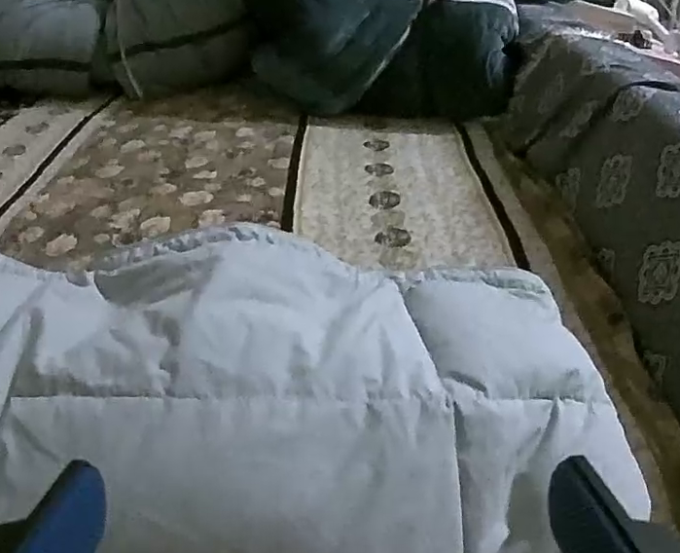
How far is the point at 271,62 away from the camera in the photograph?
43.61 inches

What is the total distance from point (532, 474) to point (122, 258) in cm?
34.9

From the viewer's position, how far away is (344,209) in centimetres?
83.5

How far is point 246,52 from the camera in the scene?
46.60 inches

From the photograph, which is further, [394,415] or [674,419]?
[674,419]

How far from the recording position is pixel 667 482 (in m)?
0.440

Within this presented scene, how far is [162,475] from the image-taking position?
1.004 feet

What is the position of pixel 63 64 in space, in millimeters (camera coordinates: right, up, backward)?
(-588, 458, -1135)

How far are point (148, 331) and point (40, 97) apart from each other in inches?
41.90

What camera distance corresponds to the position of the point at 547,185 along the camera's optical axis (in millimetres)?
888

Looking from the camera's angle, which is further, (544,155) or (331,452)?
(544,155)

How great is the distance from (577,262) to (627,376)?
20.4 cm

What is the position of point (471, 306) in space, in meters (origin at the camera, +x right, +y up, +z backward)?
(0.102, -0.023, -0.457)

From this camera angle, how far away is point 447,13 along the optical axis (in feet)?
3.495

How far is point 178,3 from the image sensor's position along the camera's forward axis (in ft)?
3.718

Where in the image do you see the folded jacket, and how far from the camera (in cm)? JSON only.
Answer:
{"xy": [216, 423], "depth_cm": 32.9}

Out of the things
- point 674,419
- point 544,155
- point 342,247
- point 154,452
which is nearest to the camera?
point 154,452

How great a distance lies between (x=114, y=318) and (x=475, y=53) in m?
0.920
